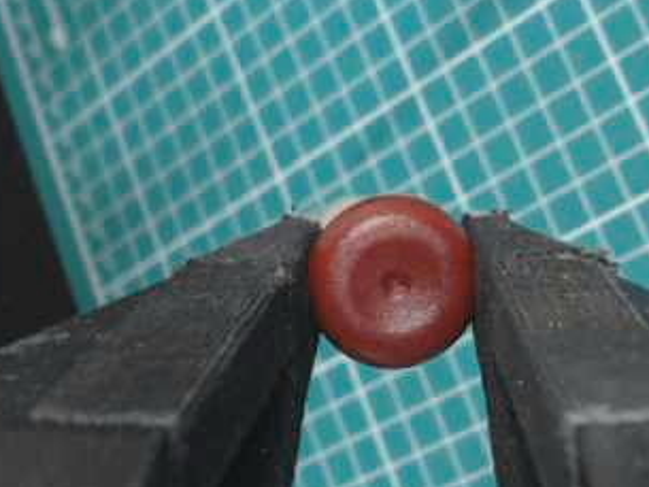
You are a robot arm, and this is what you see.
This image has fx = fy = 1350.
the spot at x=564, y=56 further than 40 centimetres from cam no
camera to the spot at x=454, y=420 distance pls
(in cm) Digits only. 32.4
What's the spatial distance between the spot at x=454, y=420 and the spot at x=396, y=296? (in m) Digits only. 0.186
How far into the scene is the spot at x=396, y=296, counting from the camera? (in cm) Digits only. 14.2
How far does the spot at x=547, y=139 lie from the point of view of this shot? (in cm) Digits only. 30.3
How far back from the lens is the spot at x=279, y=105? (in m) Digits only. 0.355
